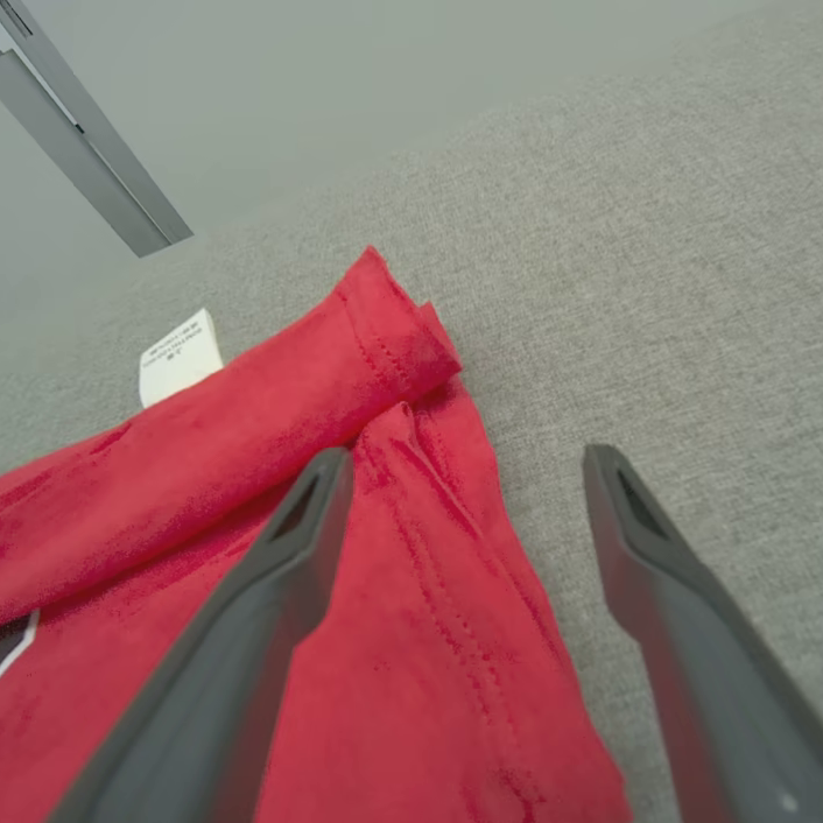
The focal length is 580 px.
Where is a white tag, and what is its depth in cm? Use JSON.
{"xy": [180, 359], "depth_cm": 17.8}
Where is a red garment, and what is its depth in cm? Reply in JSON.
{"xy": [438, 744], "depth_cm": 11.0}
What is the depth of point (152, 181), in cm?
62.2
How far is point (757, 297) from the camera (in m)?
0.16
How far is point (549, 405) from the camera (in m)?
0.16
